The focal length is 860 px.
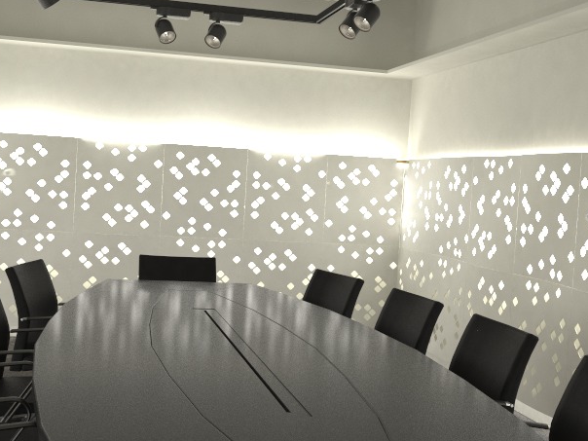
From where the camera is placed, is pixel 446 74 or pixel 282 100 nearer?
pixel 446 74

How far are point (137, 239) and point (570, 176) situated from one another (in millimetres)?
3053

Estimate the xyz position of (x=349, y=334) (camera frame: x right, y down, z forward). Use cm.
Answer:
(20, 41, 308)

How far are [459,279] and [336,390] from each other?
3.36m

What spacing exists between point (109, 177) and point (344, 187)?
66.7 inches

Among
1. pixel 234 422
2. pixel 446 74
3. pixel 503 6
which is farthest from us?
pixel 446 74

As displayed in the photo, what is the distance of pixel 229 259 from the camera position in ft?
20.3

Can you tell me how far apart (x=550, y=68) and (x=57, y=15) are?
335 centimetres

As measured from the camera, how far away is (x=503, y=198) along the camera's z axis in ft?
16.1

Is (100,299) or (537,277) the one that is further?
(537,277)

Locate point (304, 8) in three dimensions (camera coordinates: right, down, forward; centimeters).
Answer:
(7, -157, 636)

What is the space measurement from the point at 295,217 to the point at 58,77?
6.46 feet

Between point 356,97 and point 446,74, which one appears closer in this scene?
point 446,74

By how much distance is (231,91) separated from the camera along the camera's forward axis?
6272mm

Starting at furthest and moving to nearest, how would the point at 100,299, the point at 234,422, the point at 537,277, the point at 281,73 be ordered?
1. the point at 281,73
2. the point at 537,277
3. the point at 100,299
4. the point at 234,422

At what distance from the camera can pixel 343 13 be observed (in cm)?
644

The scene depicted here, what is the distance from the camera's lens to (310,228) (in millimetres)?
6311

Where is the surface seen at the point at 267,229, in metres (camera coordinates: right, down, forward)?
(-0.19, 0.06, 6.23)

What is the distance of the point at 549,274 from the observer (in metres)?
4.42

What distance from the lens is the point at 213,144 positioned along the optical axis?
6.26m

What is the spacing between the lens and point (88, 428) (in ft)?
5.78

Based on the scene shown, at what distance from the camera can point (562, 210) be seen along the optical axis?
4.29 metres

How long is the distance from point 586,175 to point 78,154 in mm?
3397
